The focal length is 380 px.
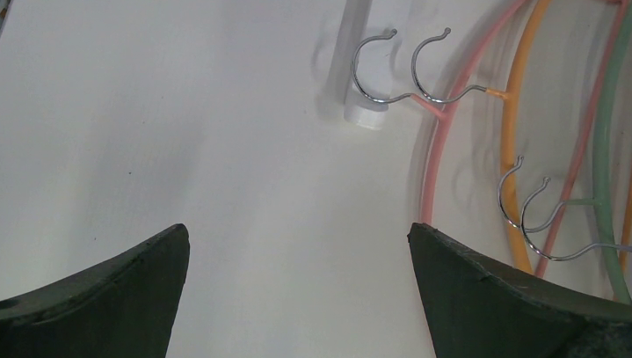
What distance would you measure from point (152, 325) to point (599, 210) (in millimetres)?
329

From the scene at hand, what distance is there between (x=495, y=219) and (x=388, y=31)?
0.165 meters

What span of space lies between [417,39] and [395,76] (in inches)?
1.47

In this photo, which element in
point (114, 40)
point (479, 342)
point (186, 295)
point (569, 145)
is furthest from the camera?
point (569, 145)

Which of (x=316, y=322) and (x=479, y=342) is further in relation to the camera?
(x=316, y=322)

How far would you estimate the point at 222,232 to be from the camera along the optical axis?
0.895ft

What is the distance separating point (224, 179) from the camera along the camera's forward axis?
0.278 metres

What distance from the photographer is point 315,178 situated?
284 millimetres

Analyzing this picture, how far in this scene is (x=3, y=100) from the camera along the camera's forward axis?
272 mm

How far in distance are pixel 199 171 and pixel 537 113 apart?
0.269 m

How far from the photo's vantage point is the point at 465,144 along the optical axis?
29.8cm

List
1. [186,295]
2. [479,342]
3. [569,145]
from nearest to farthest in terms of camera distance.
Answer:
1. [479,342]
2. [186,295]
3. [569,145]

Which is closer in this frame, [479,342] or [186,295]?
[479,342]

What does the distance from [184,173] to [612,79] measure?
0.349 m

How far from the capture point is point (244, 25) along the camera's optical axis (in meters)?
0.296

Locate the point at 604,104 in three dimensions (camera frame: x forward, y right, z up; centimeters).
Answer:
(31.1, 23.2, 6.0)

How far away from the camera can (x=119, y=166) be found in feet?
0.894

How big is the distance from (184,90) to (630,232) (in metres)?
0.363

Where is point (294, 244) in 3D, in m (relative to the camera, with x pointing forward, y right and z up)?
(0.276, -0.016, -0.048)

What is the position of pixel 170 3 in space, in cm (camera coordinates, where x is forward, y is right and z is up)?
(29.3, -11.4, 13.8)

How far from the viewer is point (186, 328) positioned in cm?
26.2

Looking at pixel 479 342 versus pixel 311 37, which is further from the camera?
pixel 311 37

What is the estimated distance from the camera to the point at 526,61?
31.3 cm
